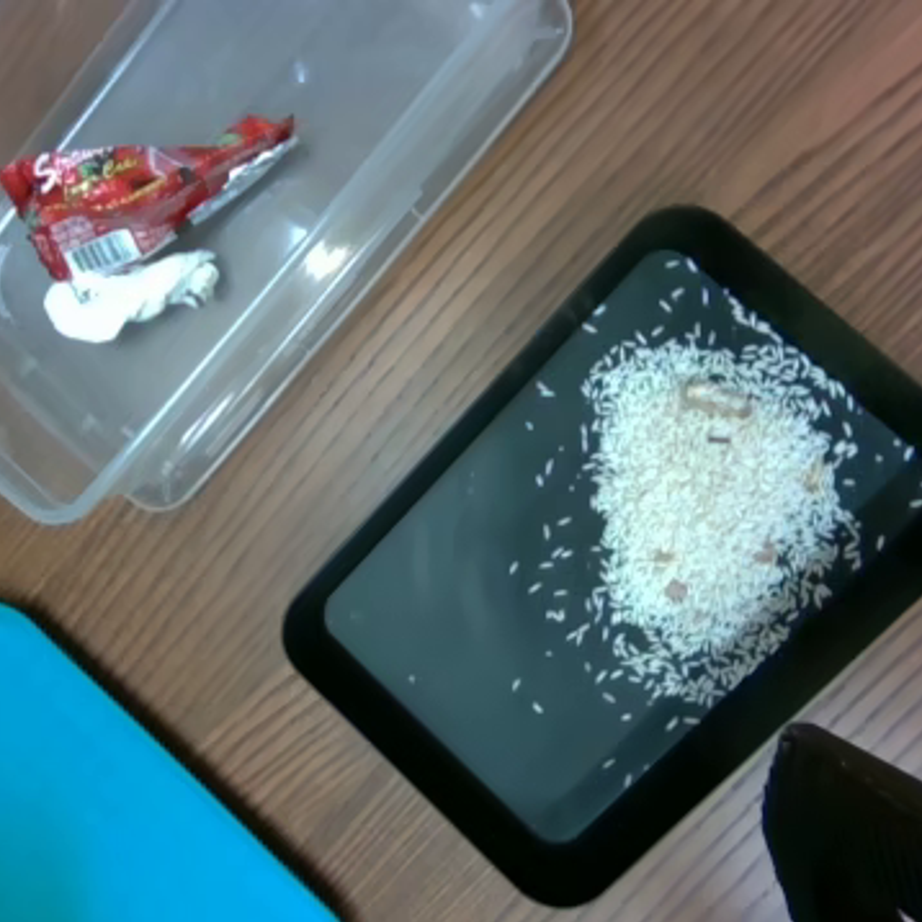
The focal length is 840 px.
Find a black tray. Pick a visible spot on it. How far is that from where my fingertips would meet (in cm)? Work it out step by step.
Where the fingertips would meet: at (361, 767), depth ≈ 9.5 cm
Black tray: at (562, 784), depth ≈ 40.6 cm
Forward = object depth − fingertip depth = 40.6 − 9.5 = 31.1 cm
Right of the fingertips ≈ 9.7 cm
Down from the fingertips ≈ 12.3 cm
Total distance = √(forward² + right² + down²) = √(31.1² + 9.7² + 12.3²) = 34.8 cm
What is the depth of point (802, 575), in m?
0.38
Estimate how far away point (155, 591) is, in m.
0.45
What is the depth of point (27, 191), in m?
0.37
